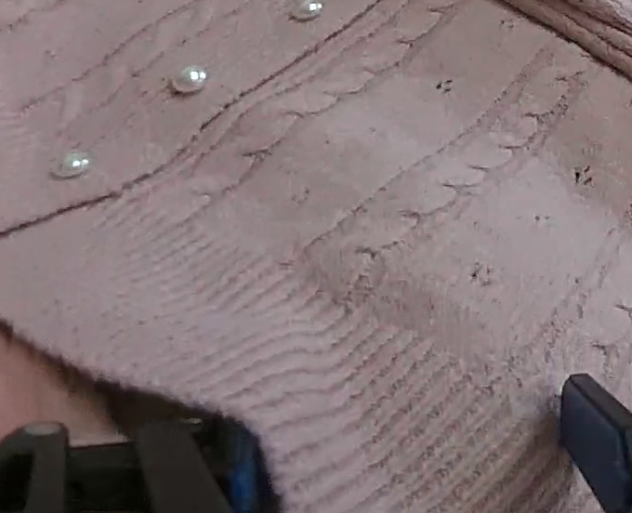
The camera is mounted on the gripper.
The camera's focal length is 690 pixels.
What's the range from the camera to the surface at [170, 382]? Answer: Around 127 millimetres.
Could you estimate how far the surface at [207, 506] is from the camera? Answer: Around 76 millimetres.
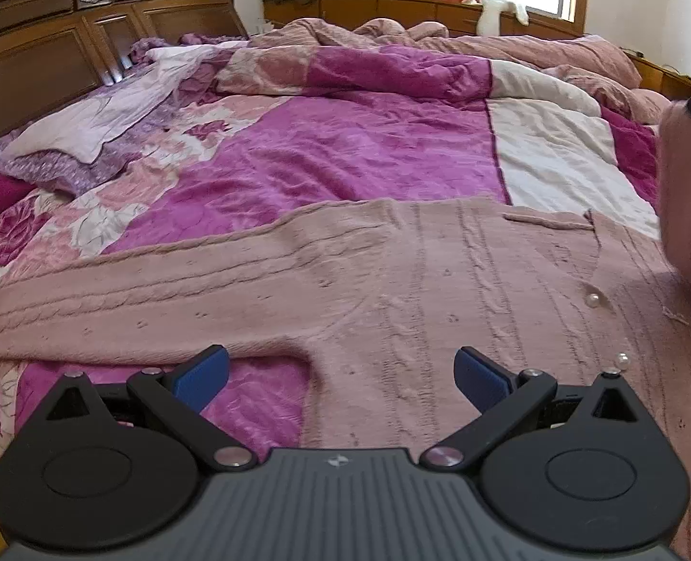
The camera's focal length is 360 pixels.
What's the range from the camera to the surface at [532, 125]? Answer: Around 577 millimetres.
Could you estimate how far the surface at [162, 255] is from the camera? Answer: Around 294 millimetres.
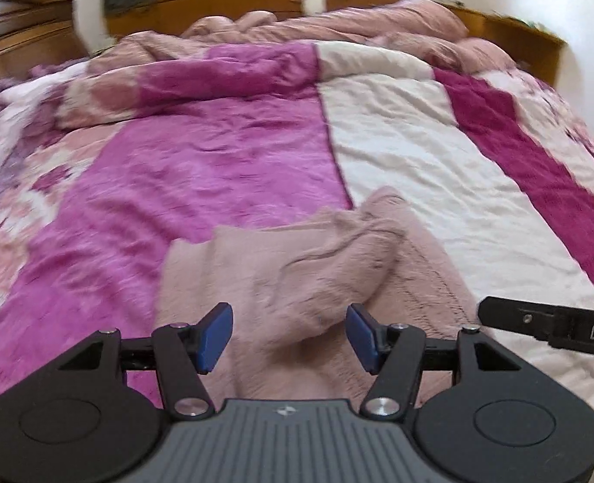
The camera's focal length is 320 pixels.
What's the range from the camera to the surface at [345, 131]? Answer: Around 514 millimetres.
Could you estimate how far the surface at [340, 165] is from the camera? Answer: Around 442 millimetres.
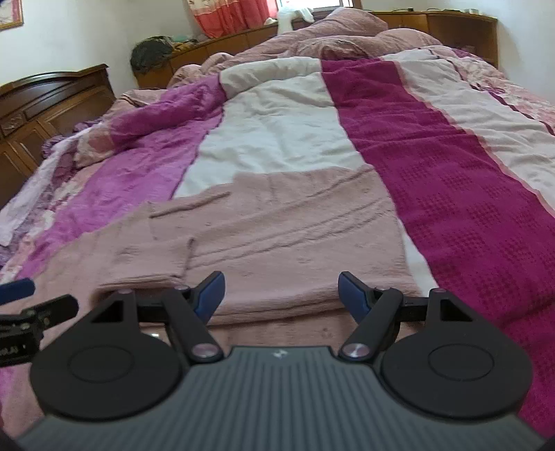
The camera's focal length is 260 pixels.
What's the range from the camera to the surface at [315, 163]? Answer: Around 340 millimetres.
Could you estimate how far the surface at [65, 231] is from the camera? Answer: Around 382 millimetres.
